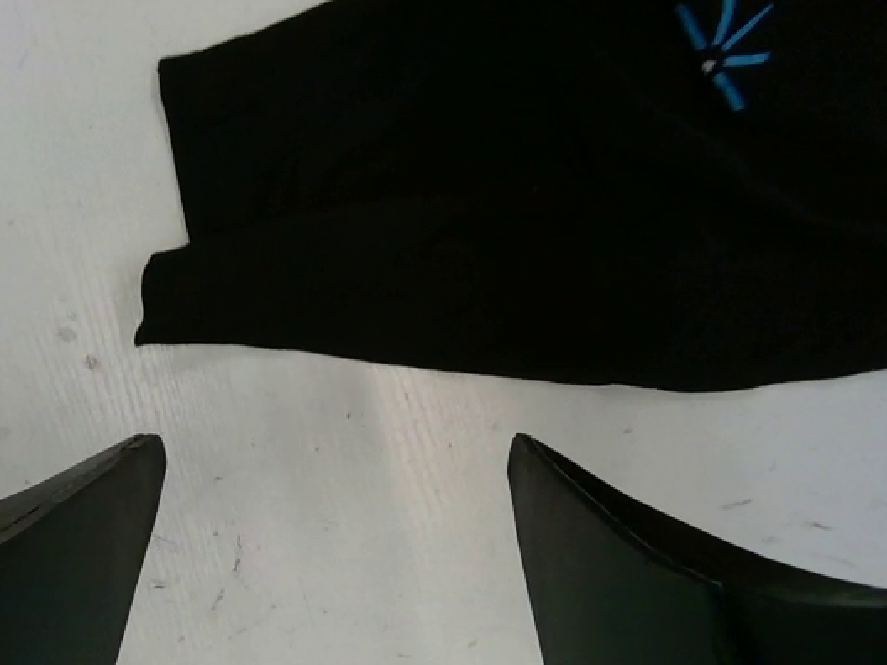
What side-to-side motion aligns the claw with the black fabric near <456, 168> in centimetres? -> 4.3 centimeters to the right
What advance is still needed to bring the fingertips level with the small blue logo near <714, 52> in centimetres? -> 17.2 centimeters
Give the lateral move that would center the gripper on the small blue logo near <714, 52>. (in centimetres) -> 13.9 centimeters to the right
What advance is still needed to bring the fingertips level with the black fabric near <456, 168> in centimetres? -> 15.0 centimeters
